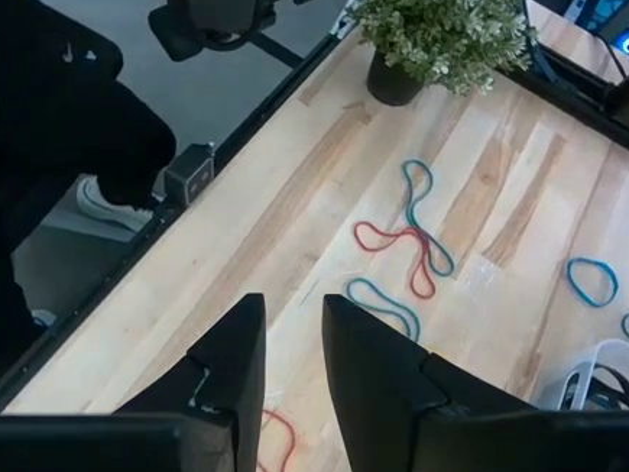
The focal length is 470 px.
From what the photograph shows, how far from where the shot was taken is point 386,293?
496 mm

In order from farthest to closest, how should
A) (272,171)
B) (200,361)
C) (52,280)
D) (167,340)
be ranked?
(52,280), (272,171), (167,340), (200,361)

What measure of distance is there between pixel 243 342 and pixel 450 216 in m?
0.510

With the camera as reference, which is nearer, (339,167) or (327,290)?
(327,290)

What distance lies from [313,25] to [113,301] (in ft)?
5.451

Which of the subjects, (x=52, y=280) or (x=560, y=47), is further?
(x=52, y=280)

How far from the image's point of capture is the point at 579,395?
1.376 feet

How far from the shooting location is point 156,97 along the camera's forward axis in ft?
4.899

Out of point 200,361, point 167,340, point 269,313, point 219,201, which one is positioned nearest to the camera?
point 200,361

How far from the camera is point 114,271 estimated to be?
1.402ft

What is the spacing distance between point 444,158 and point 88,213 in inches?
37.55

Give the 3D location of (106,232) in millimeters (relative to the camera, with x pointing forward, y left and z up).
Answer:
(1180, 548, 10)

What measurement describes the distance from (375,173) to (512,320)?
8.52 inches

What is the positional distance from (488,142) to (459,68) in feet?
0.520

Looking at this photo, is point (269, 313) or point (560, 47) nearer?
point (269, 313)

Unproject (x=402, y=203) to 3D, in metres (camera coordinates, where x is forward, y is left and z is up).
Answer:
(0.550, -0.098, 0.037)

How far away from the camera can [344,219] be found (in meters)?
0.522

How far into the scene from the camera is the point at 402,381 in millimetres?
70

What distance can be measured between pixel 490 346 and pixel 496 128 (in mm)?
294

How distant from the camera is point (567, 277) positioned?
1.852 feet

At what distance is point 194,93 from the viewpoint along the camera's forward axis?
1.541 metres

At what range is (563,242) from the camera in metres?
0.585

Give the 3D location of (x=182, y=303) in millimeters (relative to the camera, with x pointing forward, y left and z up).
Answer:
(435, 125, -64)
